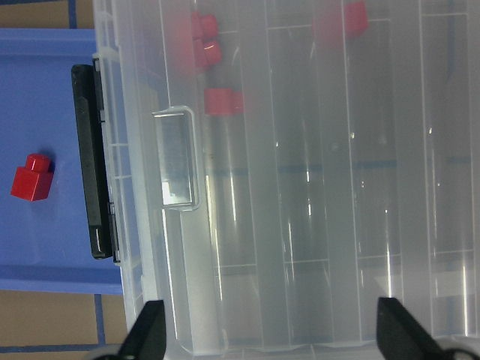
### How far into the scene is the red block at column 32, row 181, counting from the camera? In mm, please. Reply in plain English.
The red block at column 32, row 181 sits 443 millimeters from the camera.

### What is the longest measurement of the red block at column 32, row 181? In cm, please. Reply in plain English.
Along its longest axis, the red block at column 32, row 181 measures 6.0 centimeters.

